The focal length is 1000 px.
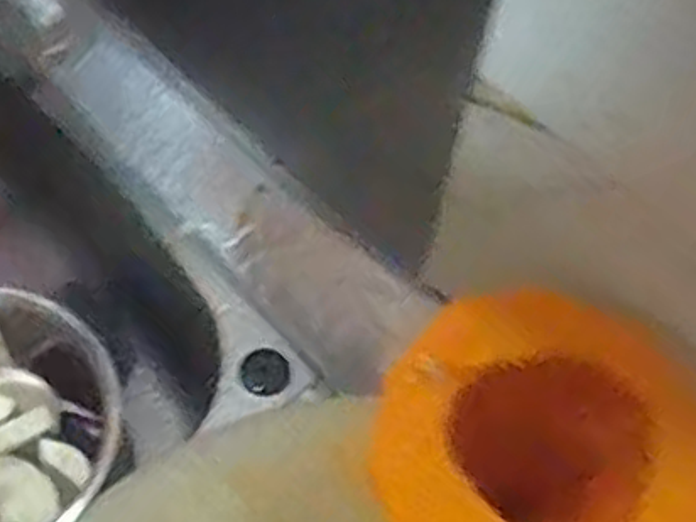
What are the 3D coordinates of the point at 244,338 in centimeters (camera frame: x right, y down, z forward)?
(-7.7, 5.7, 73.1)

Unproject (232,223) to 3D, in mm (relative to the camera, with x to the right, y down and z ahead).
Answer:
(-90, -29, 772)

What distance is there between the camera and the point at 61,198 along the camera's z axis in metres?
0.995

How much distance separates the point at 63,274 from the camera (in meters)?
0.993

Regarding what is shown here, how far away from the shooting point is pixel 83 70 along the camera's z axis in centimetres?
86.1

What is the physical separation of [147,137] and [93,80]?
0.085 meters

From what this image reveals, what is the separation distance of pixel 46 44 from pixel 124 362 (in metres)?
0.311

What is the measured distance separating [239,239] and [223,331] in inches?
2.95

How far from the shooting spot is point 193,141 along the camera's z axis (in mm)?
804

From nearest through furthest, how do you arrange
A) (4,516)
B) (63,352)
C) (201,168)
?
(4,516), (201,168), (63,352)

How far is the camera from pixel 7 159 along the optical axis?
98.6cm

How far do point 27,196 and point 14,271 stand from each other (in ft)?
0.256

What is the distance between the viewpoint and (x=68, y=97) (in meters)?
0.868

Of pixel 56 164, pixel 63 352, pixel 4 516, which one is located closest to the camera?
pixel 4 516

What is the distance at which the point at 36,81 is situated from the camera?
88.5 cm

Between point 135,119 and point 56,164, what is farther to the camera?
point 56,164

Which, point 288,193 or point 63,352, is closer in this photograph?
point 288,193

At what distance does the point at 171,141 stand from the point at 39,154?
24.0 cm

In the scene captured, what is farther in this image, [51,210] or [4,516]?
[51,210]

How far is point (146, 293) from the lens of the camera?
0.792 m

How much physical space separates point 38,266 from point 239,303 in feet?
1.156

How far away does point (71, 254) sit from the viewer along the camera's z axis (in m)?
0.993

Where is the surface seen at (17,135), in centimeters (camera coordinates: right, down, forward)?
(-33.2, -12.7, 98.2)
